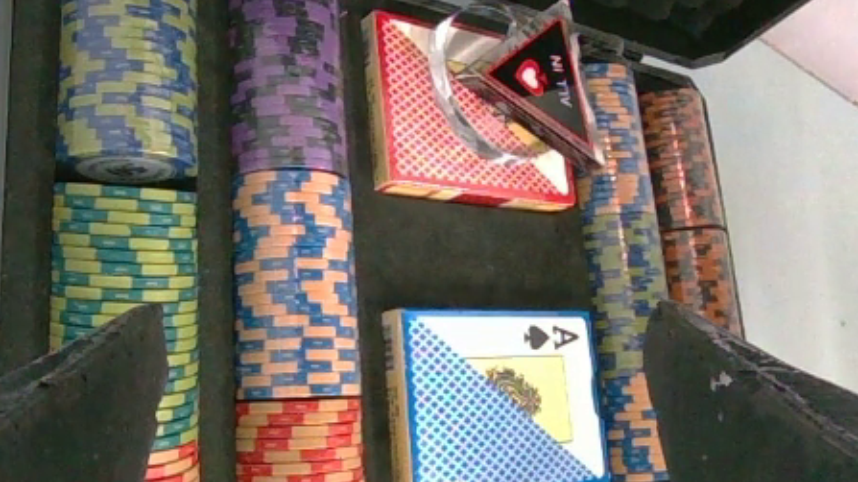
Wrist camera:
How distant is the triangle at (544, 81) from the gripper fingertips?
[a] 7.3 in
[b] 4.2 in
[c] 2.4 in
[d] 1.4 in
Answer: [a]
How far am I from the chip rows at (292, 279), measured at the fingertips?
[a] 1.8 in
[b] 7.9 in
[c] 3.8 in
Answer: [c]
